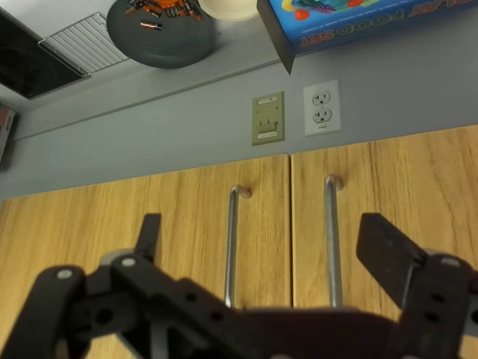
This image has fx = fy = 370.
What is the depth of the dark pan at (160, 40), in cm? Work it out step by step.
Actual size ≈ 26.0 cm
Edge pixels: (107, 29), (214, 44)
Size in the image = √((214 − 107)² + (44 − 29)²) = 108 px
Distance = focal length × actual size ÷ size in the image = 370 × 26.0 ÷ 108 = 89.1 cm
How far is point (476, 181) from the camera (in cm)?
24.4
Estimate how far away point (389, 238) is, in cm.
13.4
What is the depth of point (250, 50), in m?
0.88
